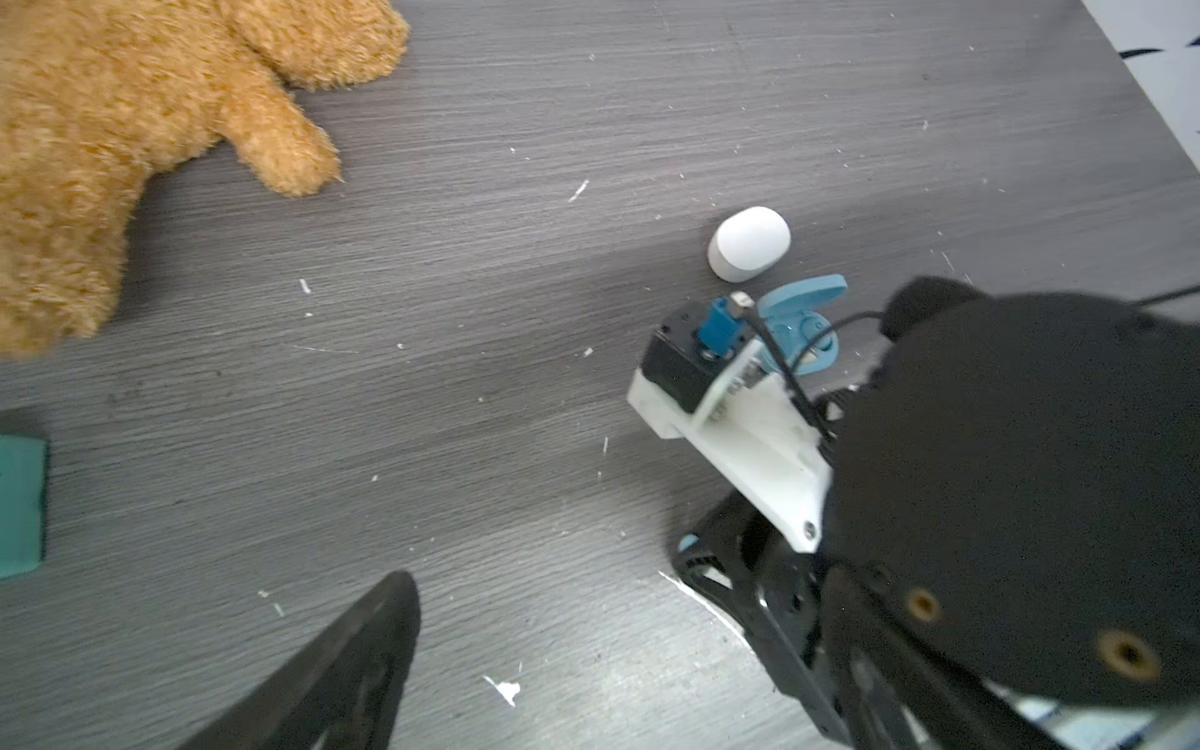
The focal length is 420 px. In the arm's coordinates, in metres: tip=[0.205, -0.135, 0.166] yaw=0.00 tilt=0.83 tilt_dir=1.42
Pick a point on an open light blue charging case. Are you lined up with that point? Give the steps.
Open light blue charging case: at (805, 325)
Going straight down, the gripper lands at: (565, 552)
Offset right in the image ≈ 0.158 m
Offset up in the image ≈ 0.134 m
Image right, in the arm's axes = (cos(yaw), sin(yaw)) = (cos(0.00), sin(0.00)) = (1.000, 0.000)
Image up, in the arm's axes = (-sin(yaw), cos(yaw)) = (0.000, 1.000)
Move = offset right × image right + offset up × image up = 0.158 × (1.000, 0.000) + 0.134 × (0.000, 1.000) = (0.158, 0.134) m
Goal = tip + move = (0.205, -0.135) + (0.158, 0.134) = (0.363, -0.001) m
Length of the move = √(0.158² + 0.134²) = 0.207 m
Lined up (within 0.02 m)? 0.207 ≥ 0.02, so no
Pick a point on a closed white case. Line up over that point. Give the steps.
Closed white case: at (747, 244)
Going straight down, the gripper lands at: (565, 552)
Offset right in the image ≈ 0.117 m
Offset up in the image ≈ 0.184 m
Image right, in the arm's axes = (cos(yaw), sin(yaw)) = (cos(0.00), sin(0.00)) = (1.000, 0.000)
Image up, in the arm's axes = (-sin(yaw), cos(yaw)) = (0.000, 1.000)
Move = offset right × image right + offset up × image up = 0.117 × (1.000, 0.000) + 0.184 × (0.000, 1.000) = (0.117, 0.184) m
Goal = tip + move = (0.205, -0.135) + (0.117, 0.184) = (0.322, 0.049) m
Length of the move = √(0.117² + 0.184²) = 0.218 m
Lined up before the move (within 0.02 m)? 0.218 ≥ 0.02, so no
